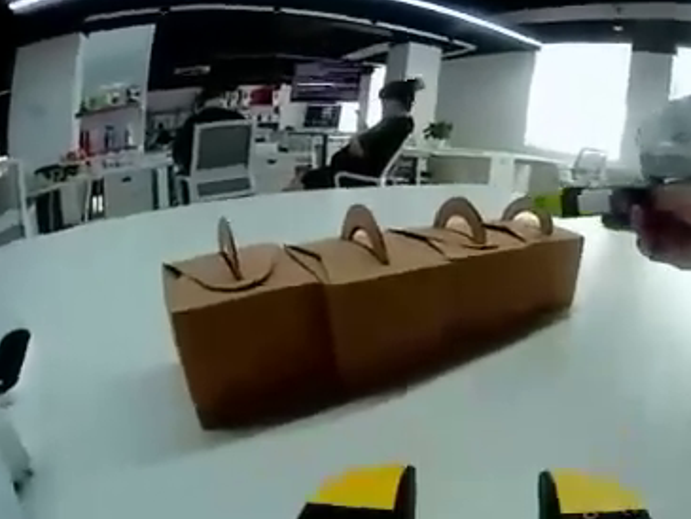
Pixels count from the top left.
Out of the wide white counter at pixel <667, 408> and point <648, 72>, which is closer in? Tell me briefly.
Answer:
It's the wide white counter at pixel <667, 408>.
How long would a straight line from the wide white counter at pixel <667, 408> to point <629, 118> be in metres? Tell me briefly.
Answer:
4.74 m
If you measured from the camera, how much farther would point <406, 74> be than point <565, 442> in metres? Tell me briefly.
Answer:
Point <406, 74> sits 5.42 m further back.
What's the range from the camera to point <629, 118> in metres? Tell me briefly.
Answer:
3.52 m.
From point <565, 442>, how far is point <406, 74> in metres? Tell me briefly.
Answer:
My estimate is 6.20 m.
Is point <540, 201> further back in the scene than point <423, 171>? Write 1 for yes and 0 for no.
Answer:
0
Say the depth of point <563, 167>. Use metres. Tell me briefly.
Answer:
Point <563, 167> sits about 4.14 m away.
